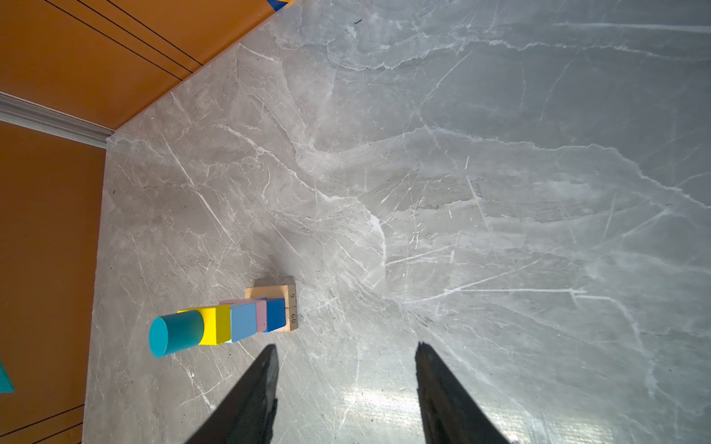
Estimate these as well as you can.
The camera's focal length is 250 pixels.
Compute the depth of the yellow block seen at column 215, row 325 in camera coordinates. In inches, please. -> 8.7 in.
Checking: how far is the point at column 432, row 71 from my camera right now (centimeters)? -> 26.2 cm.
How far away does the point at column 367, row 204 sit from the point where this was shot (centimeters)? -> 27.9 cm.
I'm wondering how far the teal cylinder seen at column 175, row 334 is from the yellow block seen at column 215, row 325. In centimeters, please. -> 2.9 cm.
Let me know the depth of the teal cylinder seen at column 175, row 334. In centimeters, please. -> 20.5 cm.
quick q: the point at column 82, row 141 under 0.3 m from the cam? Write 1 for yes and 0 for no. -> 0
